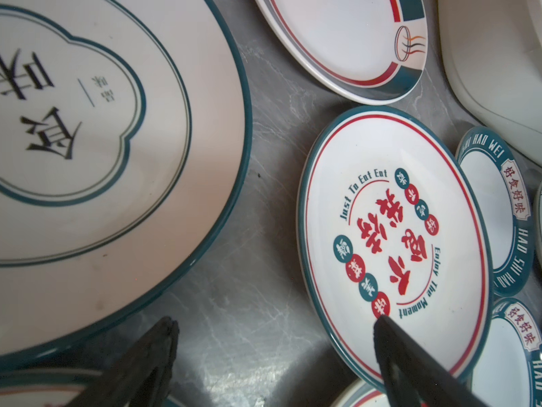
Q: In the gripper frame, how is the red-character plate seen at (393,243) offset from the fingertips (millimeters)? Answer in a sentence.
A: It's 101 millimeters right, 29 millimeters down and 94 millimeters forward in the gripper's frame.
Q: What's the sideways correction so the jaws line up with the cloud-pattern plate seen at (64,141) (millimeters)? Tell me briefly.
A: Looks like 101 millimeters left.
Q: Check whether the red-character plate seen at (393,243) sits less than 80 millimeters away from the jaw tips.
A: no
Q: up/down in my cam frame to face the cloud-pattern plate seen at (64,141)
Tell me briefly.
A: Up, in the camera frame.
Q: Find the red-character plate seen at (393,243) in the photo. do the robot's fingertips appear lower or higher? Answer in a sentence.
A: In the photo, the robot's fingertips appear lower than the red-character plate seen at (393,243).
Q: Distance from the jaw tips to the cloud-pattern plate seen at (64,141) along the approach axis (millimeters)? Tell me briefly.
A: Close to 51 millimeters.
